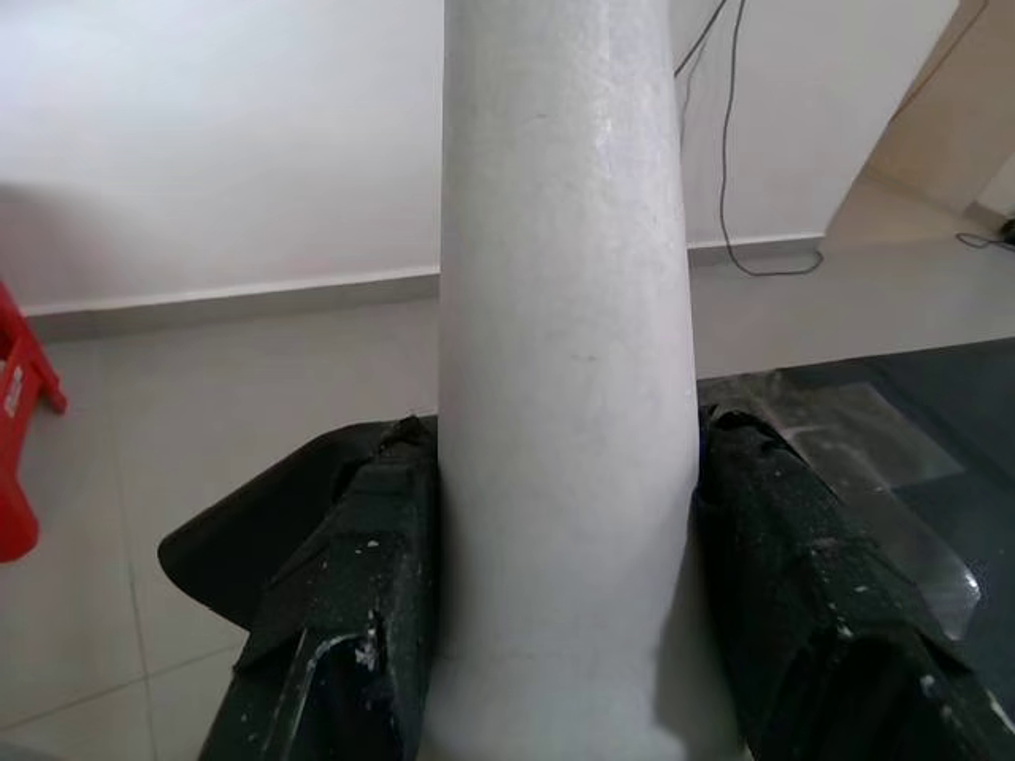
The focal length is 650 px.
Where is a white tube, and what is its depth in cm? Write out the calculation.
Pixel: (568, 413)
Endpoints: (441, 380), (693, 380)
Size in the image = 693 - 441 = 252 px
Physical size ~ 3.1 cm
Depth = focal length * physical size / size in the image = 650 * 3.1 / 252 = 8.0 cm
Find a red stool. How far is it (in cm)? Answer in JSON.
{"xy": [29, 376], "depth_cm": 97.6}
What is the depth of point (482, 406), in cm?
7.7
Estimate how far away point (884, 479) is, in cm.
25.6
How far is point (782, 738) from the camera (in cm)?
6.4
